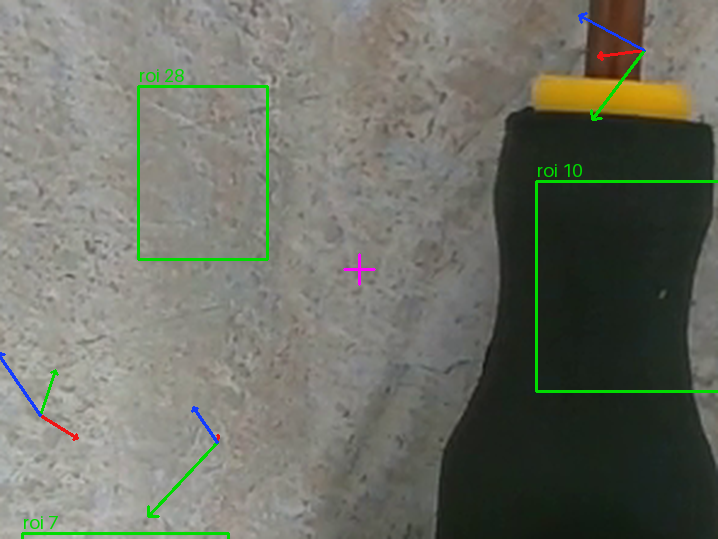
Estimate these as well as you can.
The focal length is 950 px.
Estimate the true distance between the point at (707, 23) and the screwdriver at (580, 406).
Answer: 40 millimetres
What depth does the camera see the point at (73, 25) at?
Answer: 95 millimetres
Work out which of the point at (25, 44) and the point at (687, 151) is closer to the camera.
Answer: the point at (687, 151)
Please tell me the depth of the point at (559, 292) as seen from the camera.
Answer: 76 millimetres
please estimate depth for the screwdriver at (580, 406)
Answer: 75 millimetres
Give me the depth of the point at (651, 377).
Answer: 76 millimetres
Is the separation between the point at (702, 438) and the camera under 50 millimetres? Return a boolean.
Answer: false
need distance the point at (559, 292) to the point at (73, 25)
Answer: 54 millimetres
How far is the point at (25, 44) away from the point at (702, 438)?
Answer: 73 millimetres
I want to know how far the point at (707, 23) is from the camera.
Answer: 87 millimetres
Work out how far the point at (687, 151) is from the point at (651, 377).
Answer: 19 millimetres
